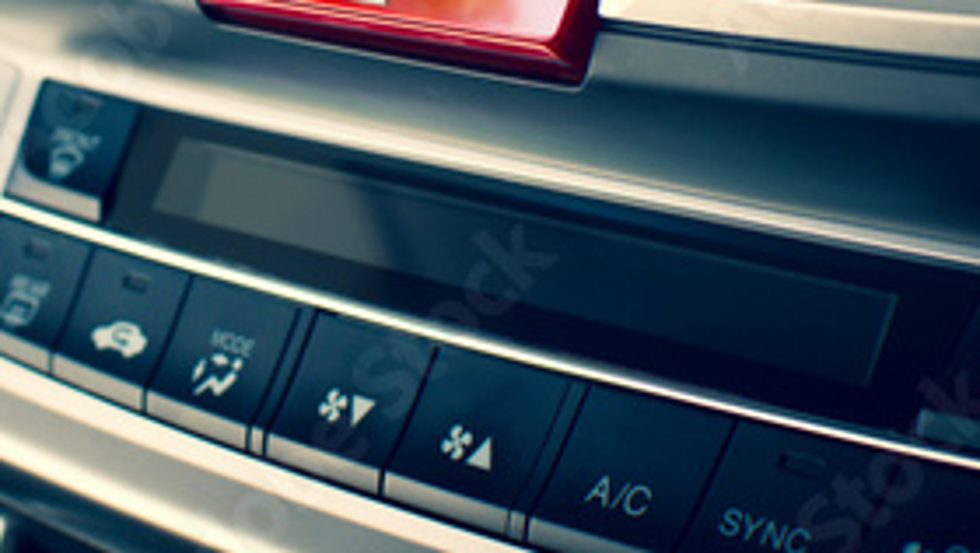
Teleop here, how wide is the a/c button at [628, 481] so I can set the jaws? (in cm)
2.0cm.
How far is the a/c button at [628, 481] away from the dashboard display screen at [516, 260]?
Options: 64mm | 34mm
34mm
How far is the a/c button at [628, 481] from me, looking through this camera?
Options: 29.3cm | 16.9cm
29.3cm
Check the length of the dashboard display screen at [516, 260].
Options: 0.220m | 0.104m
0.104m
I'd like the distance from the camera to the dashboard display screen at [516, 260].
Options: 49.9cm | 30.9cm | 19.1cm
30.9cm
